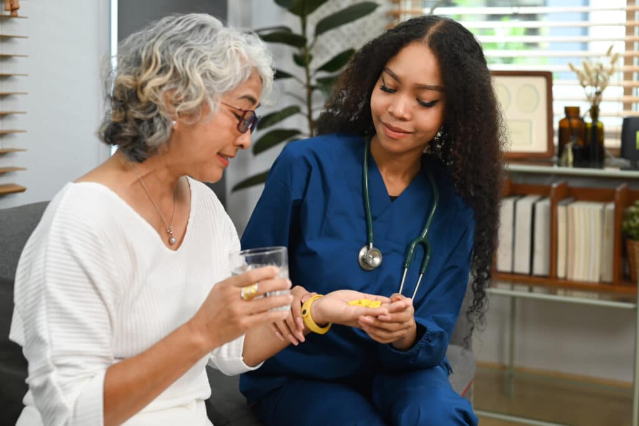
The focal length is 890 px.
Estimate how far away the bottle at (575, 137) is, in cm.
295.0
